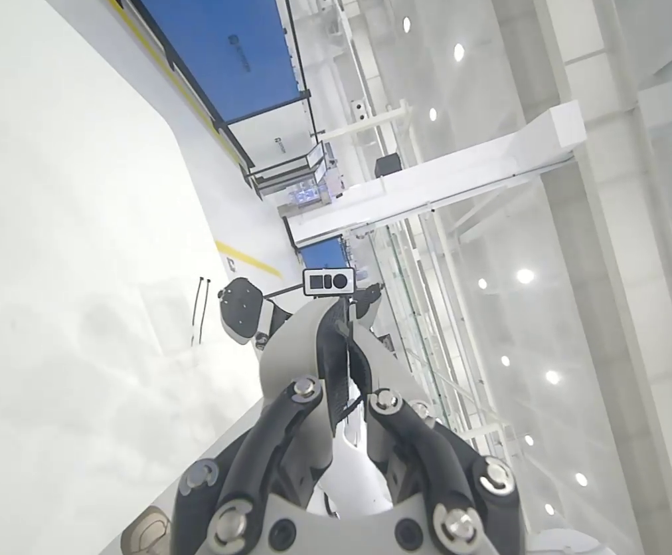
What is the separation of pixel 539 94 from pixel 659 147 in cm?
110.0

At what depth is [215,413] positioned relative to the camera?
434 mm

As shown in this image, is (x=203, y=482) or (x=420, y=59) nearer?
(x=203, y=482)

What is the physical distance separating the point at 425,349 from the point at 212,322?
4.655 meters

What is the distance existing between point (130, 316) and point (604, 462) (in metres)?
4.286

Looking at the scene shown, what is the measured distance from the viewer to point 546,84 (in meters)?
2.835

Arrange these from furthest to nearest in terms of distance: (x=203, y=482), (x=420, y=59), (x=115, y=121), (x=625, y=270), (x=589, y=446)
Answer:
1. (x=420, y=59)
2. (x=589, y=446)
3. (x=625, y=270)
4. (x=115, y=121)
5. (x=203, y=482)

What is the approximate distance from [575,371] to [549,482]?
5.824ft

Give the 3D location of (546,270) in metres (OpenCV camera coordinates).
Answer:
(2.197, -0.048, 3.086)

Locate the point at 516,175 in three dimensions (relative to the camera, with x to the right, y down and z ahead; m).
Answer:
(1.705, -0.932, 2.865)

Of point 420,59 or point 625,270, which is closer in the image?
point 625,270

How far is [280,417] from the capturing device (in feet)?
0.256

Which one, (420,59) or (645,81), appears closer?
(645,81)

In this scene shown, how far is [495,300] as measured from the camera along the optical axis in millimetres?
3873

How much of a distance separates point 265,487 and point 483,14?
166.34 inches

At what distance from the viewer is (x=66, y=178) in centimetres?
31.8

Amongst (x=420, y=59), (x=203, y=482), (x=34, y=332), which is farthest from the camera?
(x=420, y=59)

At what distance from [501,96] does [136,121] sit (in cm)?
356.8

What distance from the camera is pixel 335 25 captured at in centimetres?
406.7

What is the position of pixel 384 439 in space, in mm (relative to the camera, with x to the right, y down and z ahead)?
(14, 46, 79)

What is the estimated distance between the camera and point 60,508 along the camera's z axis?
0.202 meters

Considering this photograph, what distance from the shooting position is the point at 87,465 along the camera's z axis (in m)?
0.233

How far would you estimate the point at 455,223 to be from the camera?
13.861 feet
